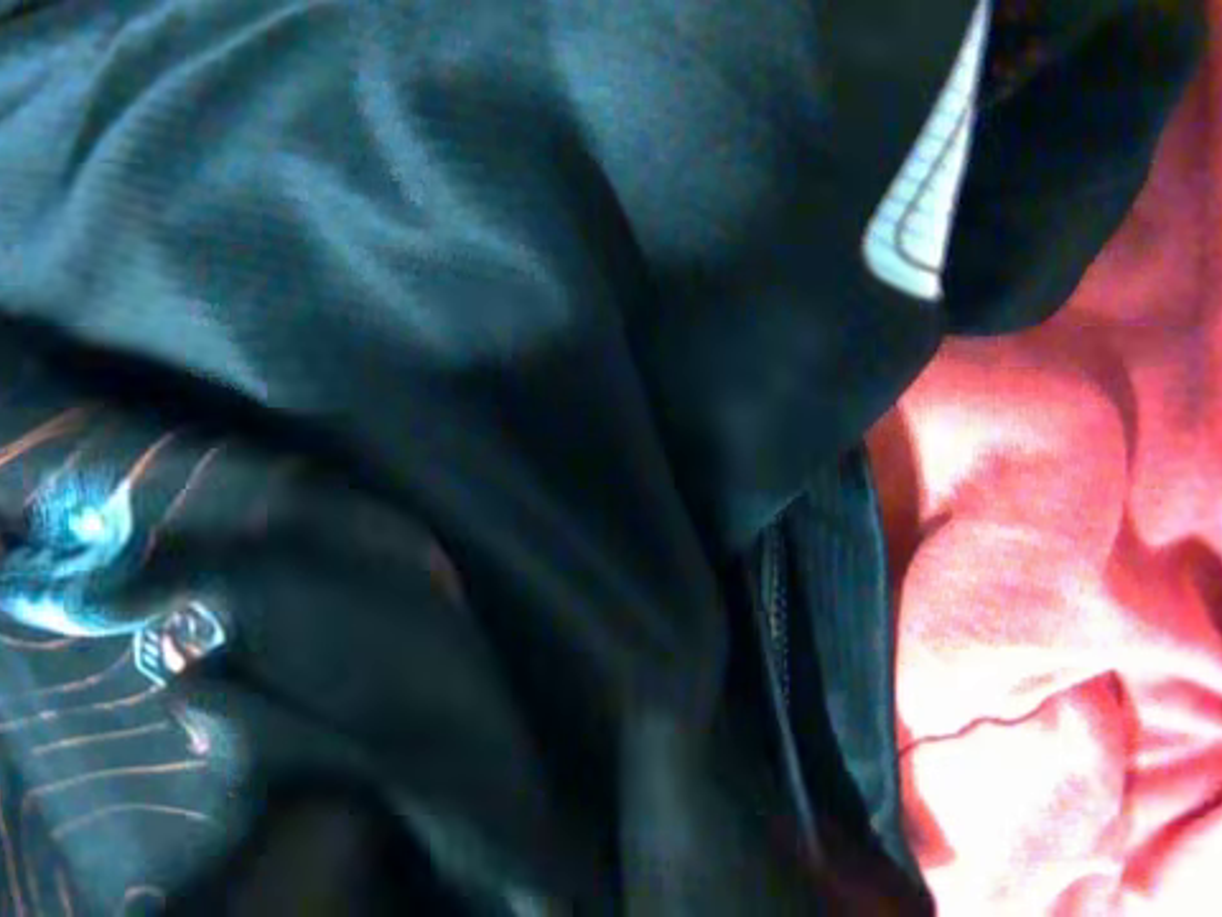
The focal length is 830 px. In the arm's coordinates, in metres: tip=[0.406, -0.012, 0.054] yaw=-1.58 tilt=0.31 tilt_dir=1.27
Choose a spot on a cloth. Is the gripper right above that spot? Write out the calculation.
Cloth: pixel (283, 396)
Going straight down, the gripper lands at: (579, 593)
Gap right in the image ≈ -0.058 m
Gap up in the image ≈ 0.024 m
Image right, in the arm's axes = (cos(yaw), sin(yaw)) = (cos(-1.58), sin(-1.58)) = (-0.009, -1.000)
Image up, in the arm's axes = (-sin(yaw), cos(yaw)) = (1.000, -0.009)
Move = gap right × image right + gap up × image up = -0.058 × (-0.009, -1.000) + 0.024 × (1.000, -0.009) = (0.025, 0.058) m
Goal = tip + move = (0.406, -0.012) + (0.025, 0.058) = (0.431, 0.046) m
Distance to move = √(0.025² + 0.058²) = 0.063 m
Lined up (within 0.02 m)? 0.063 ≥ 0.02, so no
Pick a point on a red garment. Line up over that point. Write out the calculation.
Red garment: pixel (1103, 444)
Going straight down, the gripper lands at: (579, 593)
Gap right in the image ≈ 0.071 m
Gap up in the image ≈ 0.028 m
Image right, in the arm's axes = (cos(yaw), sin(yaw)) = (cos(-1.58), sin(-1.58)) = (-0.009, -1.000)
Image up, in the arm's axes = (-sin(yaw), cos(yaw)) = (1.000, -0.009)
Move = gap right × image right + gap up × image up = 0.071 × (-0.009, -1.000) + 0.028 × (1.000, -0.009) = (0.027, -0.071) m
Goal = tip + move = (0.406, -0.012) + (0.027, -0.071) = (0.433, -0.083) m
Distance to move = √(0.027² + (-0.071)²) = 0.076 m
Lined up already (within 0.02 m)? 0.076 ≥ 0.02, so no
